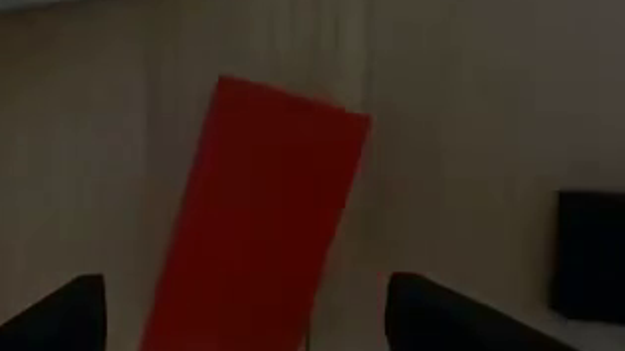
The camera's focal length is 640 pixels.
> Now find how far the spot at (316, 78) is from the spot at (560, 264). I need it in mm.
62 millimeters.
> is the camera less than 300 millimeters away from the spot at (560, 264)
Yes.
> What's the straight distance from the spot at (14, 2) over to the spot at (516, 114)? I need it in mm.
106 millimeters.
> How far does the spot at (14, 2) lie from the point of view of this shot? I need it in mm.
126 millimeters.
